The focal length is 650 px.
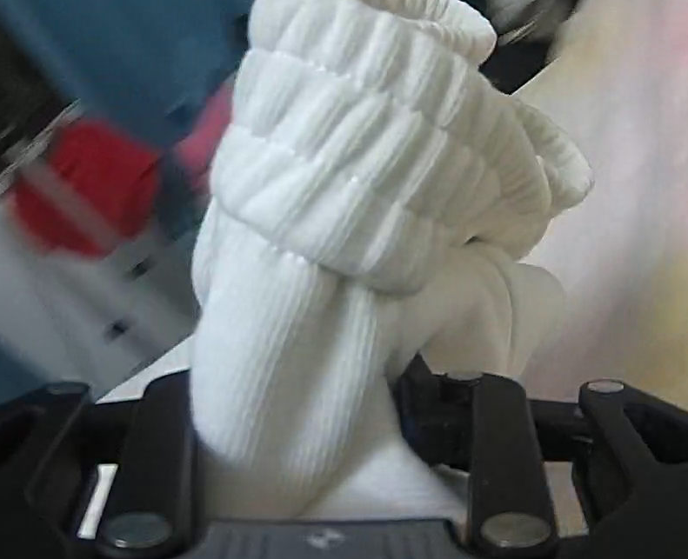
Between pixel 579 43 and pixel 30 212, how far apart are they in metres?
1.159

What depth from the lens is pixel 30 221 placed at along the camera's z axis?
1290 mm

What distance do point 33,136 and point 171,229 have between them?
401 millimetres

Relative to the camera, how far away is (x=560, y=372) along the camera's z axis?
0.413 meters

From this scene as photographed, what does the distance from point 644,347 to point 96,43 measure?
4.737 ft

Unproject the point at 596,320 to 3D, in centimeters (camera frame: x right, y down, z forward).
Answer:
(17.1, 3.1, 41.8)

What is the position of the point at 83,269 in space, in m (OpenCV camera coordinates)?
(-0.572, -0.011, 1.345)

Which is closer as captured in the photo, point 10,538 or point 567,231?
point 10,538

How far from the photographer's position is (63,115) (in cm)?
145.1

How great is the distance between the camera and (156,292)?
4.732ft

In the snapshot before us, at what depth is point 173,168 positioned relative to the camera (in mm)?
1446

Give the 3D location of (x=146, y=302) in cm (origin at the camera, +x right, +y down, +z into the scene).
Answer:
(-44.2, 5.8, 141.1)

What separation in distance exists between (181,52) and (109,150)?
0.370 m

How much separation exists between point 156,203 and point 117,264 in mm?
175

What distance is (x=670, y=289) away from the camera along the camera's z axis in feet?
1.281

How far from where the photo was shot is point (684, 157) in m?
0.434

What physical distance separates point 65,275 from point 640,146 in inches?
47.21

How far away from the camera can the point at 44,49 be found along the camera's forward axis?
4.512ft

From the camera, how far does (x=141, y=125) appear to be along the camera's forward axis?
60.31 inches
